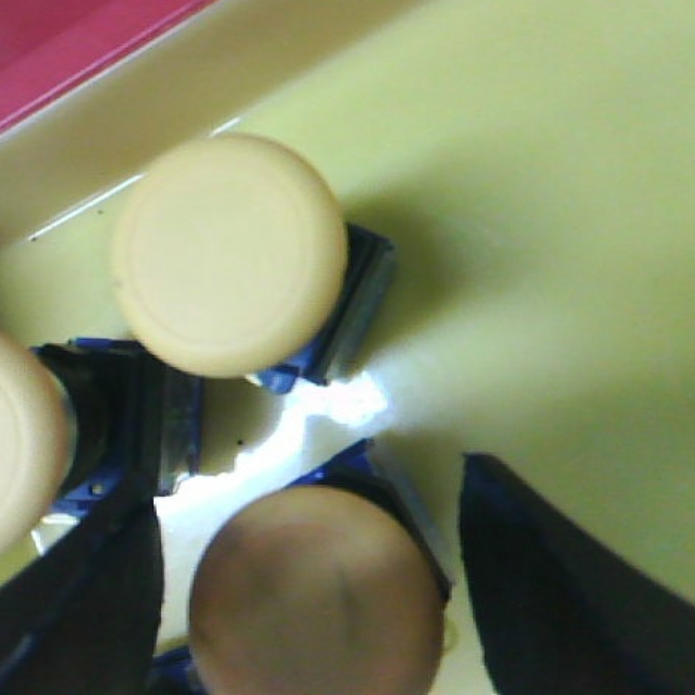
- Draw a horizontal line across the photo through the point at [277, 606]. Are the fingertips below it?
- no
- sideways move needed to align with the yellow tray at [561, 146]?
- 58mm right
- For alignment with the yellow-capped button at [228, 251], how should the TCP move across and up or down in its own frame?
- 14mm left; 42mm up
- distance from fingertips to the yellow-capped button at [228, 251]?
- 45mm
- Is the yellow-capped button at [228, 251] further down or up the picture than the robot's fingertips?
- up
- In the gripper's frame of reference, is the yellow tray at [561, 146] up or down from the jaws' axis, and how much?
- 48mm up
